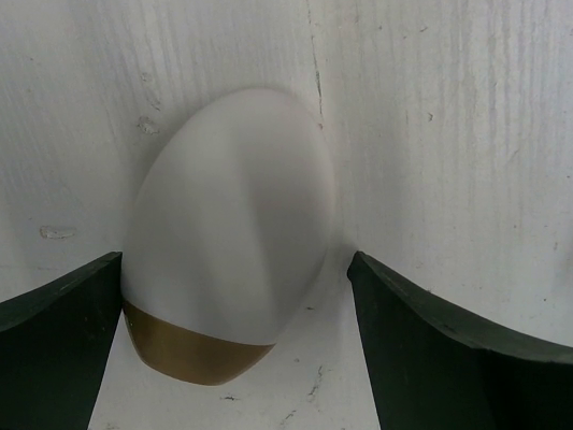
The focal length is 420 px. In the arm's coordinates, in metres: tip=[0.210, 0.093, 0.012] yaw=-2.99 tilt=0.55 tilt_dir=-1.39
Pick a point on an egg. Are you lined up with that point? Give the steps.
Egg: at (230, 230)
Where the gripper would land: (238, 262)
Offset right in the image ≈ -0.002 m
Offset up in the image ≈ 0.019 m
Image right, in the arm's axes = (cos(yaw), sin(yaw)) = (cos(-2.99), sin(-2.99)) = (-0.989, -0.151)
Image up, in the arm's axes = (-sin(yaw), cos(yaw)) = (0.151, -0.989)
Move = offset right × image right + offset up × image up = -0.002 × (-0.989, -0.151) + 0.019 × (0.151, -0.989) = (0.005, -0.018) m
Goal = tip + move = (0.210, 0.093) + (0.005, -0.018) = (0.215, 0.075) m
Length of the move = √(0.005² + (-0.018)²) = 0.019 m
Lined up (within 0.02 m)? 0.019 < 0.02, so yes
